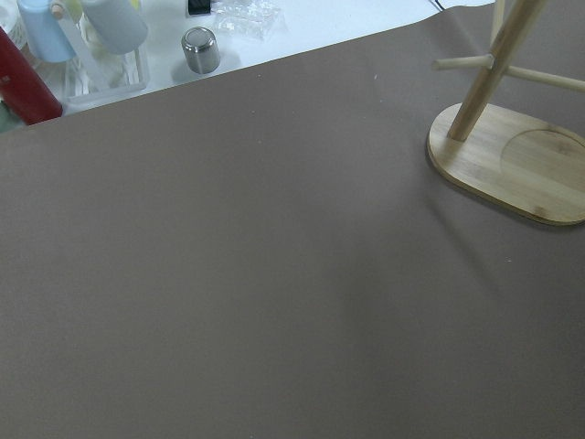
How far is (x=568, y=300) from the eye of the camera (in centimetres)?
45.4

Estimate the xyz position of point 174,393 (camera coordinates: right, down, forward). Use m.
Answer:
(-0.119, 0.172, 0.425)

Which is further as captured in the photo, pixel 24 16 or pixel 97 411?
pixel 24 16

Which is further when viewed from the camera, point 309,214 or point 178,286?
point 309,214

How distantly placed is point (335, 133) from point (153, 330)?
0.323 meters

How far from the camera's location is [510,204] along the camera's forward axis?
494mm

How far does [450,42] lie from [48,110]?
625mm

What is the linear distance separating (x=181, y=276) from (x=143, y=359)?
9.4cm

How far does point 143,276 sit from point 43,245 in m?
0.130

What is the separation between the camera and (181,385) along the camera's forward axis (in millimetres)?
428

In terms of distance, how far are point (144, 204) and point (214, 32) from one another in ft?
1.334

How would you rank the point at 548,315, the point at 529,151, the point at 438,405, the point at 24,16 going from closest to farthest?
the point at 438,405
the point at 548,315
the point at 529,151
the point at 24,16

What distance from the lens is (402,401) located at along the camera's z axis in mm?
417

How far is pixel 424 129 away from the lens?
0.551 metres

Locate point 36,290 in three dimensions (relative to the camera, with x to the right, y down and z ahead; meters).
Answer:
(-0.287, 0.076, 0.474)

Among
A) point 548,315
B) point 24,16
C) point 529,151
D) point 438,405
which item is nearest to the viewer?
point 438,405

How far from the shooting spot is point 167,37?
29.96 inches

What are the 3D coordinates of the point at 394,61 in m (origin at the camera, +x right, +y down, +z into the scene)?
(0.143, -0.226, 0.600)

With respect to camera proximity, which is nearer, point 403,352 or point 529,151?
point 403,352

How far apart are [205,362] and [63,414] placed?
14.6cm

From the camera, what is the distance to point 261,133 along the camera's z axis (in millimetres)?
555

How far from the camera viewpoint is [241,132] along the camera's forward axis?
556mm

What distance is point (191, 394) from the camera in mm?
425
